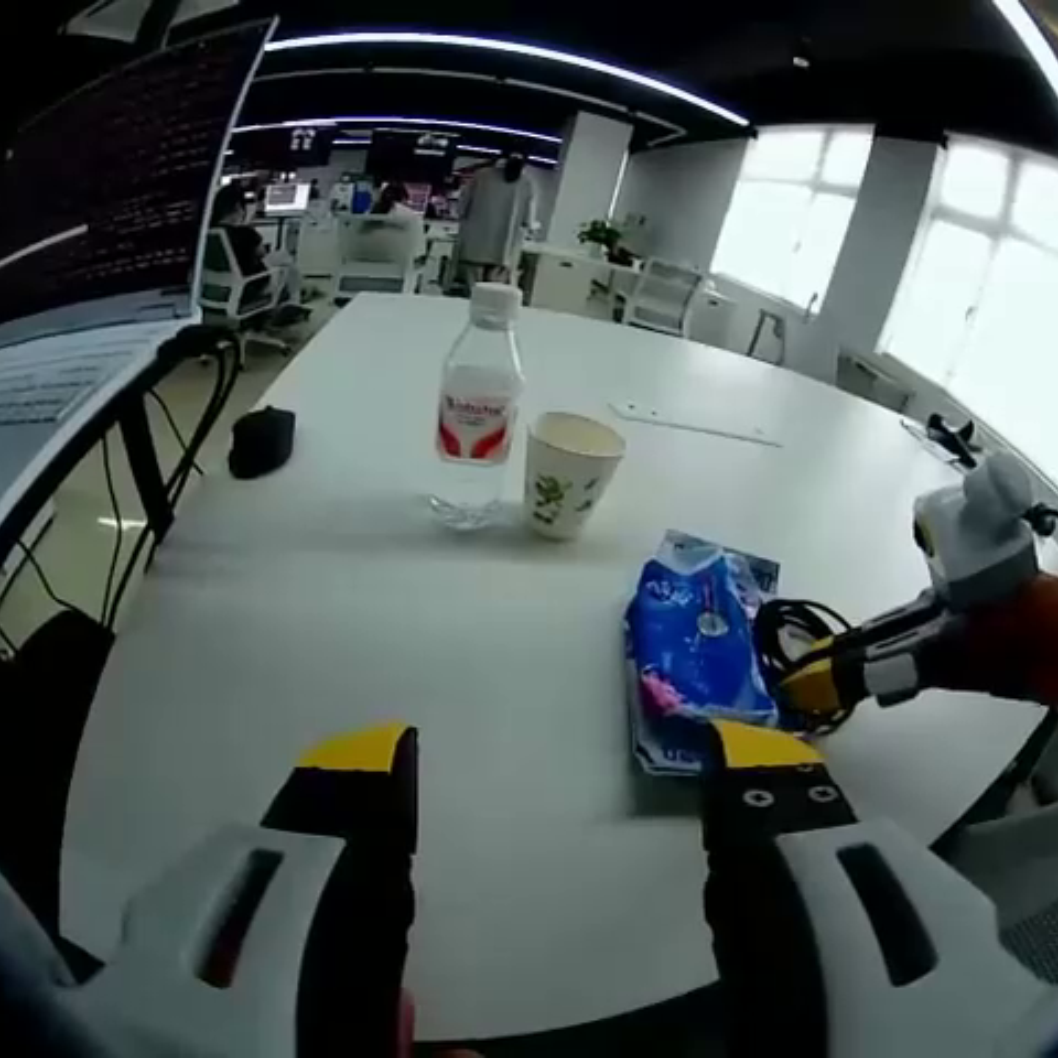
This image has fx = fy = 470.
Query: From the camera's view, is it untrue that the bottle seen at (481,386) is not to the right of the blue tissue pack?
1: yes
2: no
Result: 2: no
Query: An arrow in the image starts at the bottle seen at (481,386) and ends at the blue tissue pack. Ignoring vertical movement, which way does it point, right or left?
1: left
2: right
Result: 2: right
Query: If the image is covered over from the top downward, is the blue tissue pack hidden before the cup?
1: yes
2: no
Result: 2: no
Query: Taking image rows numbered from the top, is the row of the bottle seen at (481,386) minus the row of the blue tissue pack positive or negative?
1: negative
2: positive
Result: 1: negative
